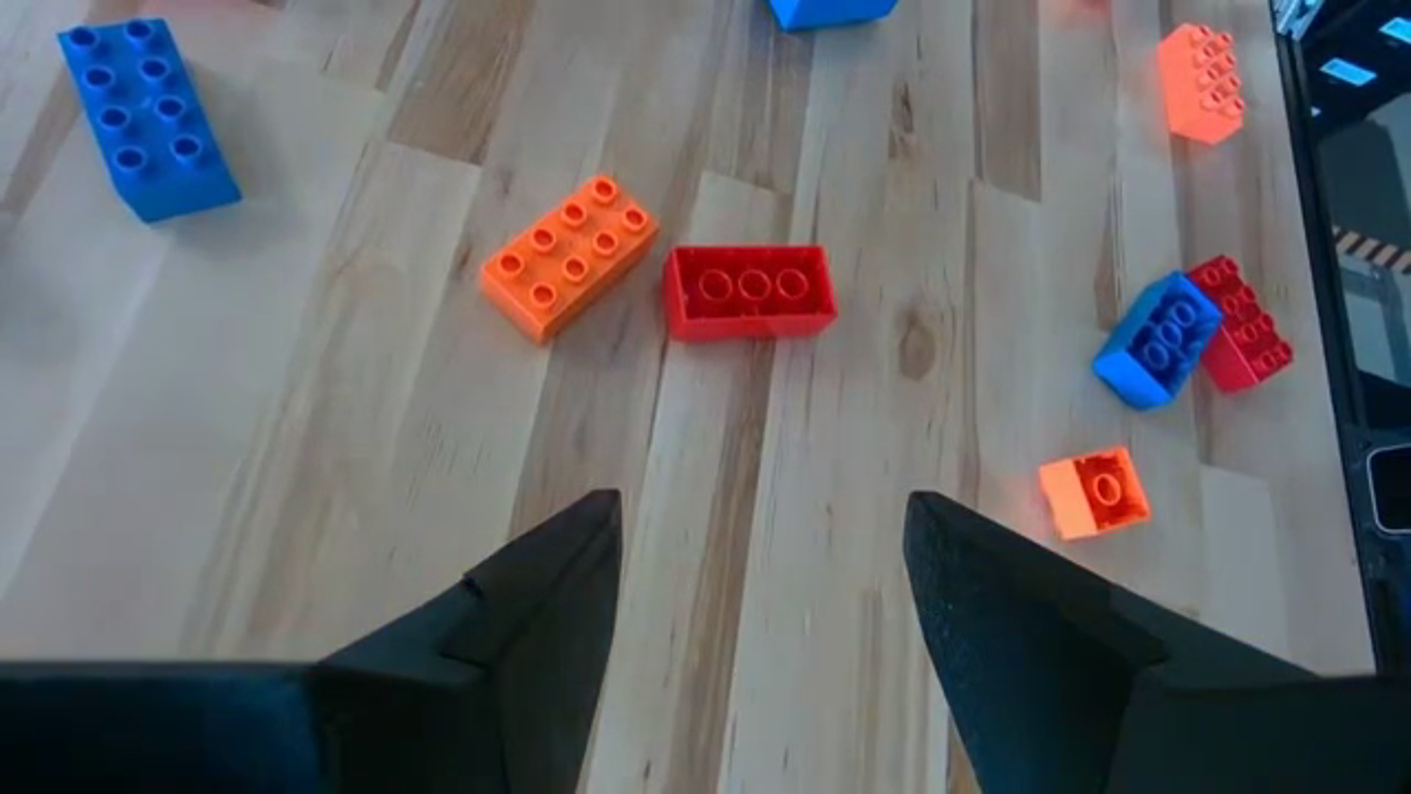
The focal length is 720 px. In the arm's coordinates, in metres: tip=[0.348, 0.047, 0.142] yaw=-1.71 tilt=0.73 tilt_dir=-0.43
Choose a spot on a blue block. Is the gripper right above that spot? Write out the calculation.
Blue block: pixel (168, 173)
Where the gripper would land: (626, 602)
Offset right in the image ≈ -0.163 m
Offset up in the image ≈ 0.132 m
Image right, in the arm's axes = (cos(yaw), sin(yaw)) = (cos(-1.71), sin(-1.71)) = (-0.139, -0.990)
Image up, in the arm's axes = (-sin(yaw), cos(yaw)) = (0.990, -0.139)
Move = offset right × image right + offset up × image up = -0.163 × (-0.139, -0.990) + 0.132 × (0.990, -0.139) = (0.153, 0.143) m
New position = tip + move = (0.348, 0.047) + (0.153, 0.143) = (0.501, 0.190) m
Length of the move = √(0.153² + 0.143²) = 0.209 m
Lined up (within 0.02 m)? 0.209 ≥ 0.02, so no
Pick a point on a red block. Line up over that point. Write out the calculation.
Red block: pixel (737, 290)
Where the gripper would land: (626, 602)
Offset right in the image ≈ 0.033 m
Offset up in the image ≈ 0.116 m
Image right, in the arm's axes = (cos(yaw), sin(yaw)) = (cos(-1.71), sin(-1.71)) = (-0.139, -0.990)
Image up, in the arm's axes = (-sin(yaw), cos(yaw)) = (0.990, -0.139)
Move = offset right × image right + offset up × image up = 0.033 × (-0.139, -0.990) + 0.116 × (0.990, -0.139) = (0.110, -0.049) m
New position = tip + move = (0.348, 0.047) + (0.110, -0.049) = (0.458, -0.002) m
Length of the move = √(0.110² + (-0.049)²) = 0.120 m
Lined up already (within 0.02 m)? 0.120 ≥ 0.02, so no
